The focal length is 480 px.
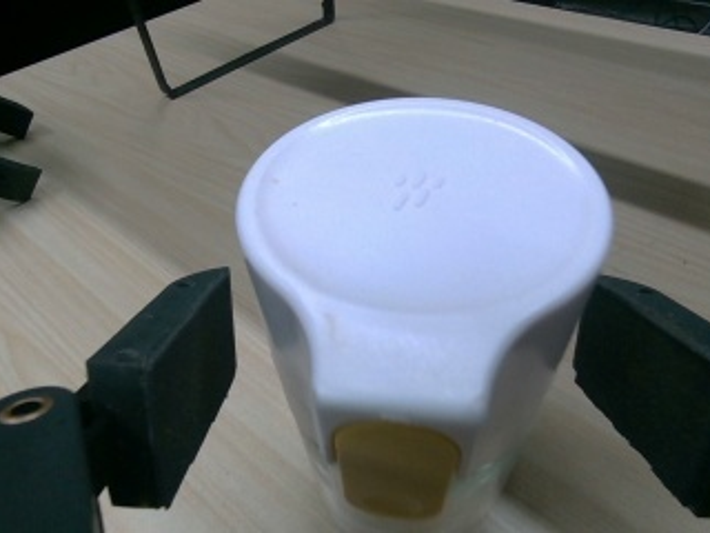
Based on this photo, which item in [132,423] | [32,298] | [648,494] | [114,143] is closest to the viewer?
[132,423]

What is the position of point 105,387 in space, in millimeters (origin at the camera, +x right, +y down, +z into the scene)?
(-33, 16, 64)

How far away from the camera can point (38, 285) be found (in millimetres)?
240

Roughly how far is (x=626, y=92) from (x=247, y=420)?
330 millimetres

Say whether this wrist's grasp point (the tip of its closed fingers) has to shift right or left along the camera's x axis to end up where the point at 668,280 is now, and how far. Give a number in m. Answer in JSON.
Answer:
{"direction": "right", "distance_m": 0.132}

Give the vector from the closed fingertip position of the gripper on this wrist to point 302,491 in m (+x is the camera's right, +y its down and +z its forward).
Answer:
(-0.028, 0.070, 0.052)

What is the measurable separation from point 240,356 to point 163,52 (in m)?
0.353

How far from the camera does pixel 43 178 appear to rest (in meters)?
0.308

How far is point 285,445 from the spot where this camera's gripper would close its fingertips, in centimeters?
9.4

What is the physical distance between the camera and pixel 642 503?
0.155 meters

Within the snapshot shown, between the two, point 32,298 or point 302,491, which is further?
point 32,298

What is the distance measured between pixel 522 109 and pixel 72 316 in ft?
0.967

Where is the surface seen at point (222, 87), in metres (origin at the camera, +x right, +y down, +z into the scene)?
(-0.103, -0.140, 0.378)

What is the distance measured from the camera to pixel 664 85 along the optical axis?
1.104 feet

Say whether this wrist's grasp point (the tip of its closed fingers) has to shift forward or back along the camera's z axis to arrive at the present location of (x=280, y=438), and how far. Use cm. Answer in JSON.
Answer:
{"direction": "forward", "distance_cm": 6.6}

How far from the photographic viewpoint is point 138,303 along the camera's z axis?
227 millimetres

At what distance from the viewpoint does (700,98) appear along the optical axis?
321 mm

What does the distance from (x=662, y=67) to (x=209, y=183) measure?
339mm

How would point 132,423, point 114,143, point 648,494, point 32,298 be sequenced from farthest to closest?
point 114,143, point 32,298, point 648,494, point 132,423

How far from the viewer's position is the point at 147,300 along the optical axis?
22.8 centimetres

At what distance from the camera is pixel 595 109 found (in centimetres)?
31.9

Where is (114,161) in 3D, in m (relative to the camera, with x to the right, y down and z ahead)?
(-0.157, -0.069, 0.316)

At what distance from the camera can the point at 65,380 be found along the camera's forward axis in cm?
20.0

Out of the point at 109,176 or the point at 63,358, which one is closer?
the point at 63,358

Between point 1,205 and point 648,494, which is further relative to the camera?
point 1,205

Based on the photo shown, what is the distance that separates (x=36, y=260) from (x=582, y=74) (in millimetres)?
379

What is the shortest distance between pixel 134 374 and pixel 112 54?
0.476 m
